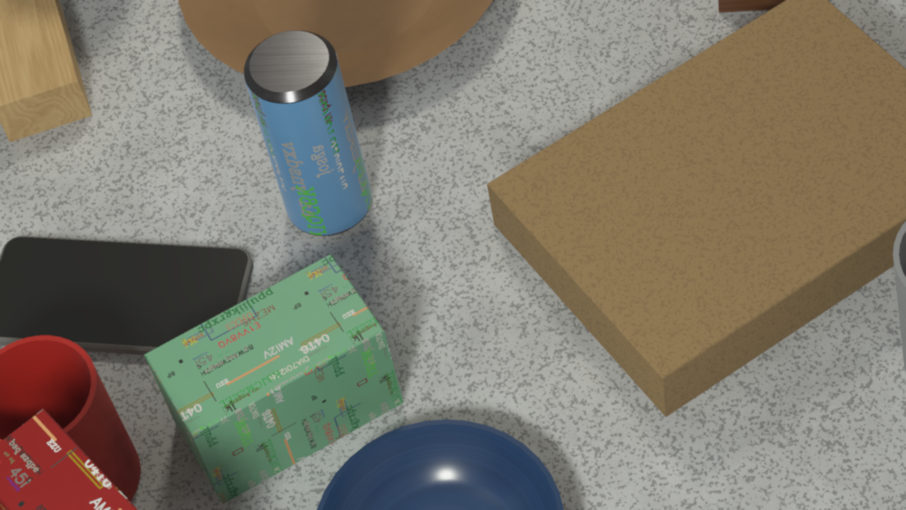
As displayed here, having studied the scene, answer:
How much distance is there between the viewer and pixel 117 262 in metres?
1.225

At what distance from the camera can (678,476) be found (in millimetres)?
1105

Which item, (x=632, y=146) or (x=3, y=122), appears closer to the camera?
(x=632, y=146)

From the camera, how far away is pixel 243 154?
4.175 feet

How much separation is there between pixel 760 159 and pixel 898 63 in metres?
0.107

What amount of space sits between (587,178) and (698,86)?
0.092 m

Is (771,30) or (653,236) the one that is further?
(771,30)

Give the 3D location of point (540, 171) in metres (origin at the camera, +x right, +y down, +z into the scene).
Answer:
(0.051, -0.049, 1.184)

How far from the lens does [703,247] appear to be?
1.138 m

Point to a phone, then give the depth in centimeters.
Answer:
(115, 290), 121.3 centimeters

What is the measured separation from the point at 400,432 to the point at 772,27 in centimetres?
34.2

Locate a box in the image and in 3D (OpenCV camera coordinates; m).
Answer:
[277,377], at (-0.093, 0.065, 1.082)

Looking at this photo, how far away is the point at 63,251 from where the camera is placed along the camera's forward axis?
123.5 centimetres

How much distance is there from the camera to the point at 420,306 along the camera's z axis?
1.190m

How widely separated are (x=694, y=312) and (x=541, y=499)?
5.26 inches

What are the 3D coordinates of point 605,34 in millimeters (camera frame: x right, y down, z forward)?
(97, -140, 1294)

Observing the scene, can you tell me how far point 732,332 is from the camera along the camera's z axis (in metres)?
1.105

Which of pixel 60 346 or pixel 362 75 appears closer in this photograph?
pixel 60 346

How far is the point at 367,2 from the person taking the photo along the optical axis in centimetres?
132.9
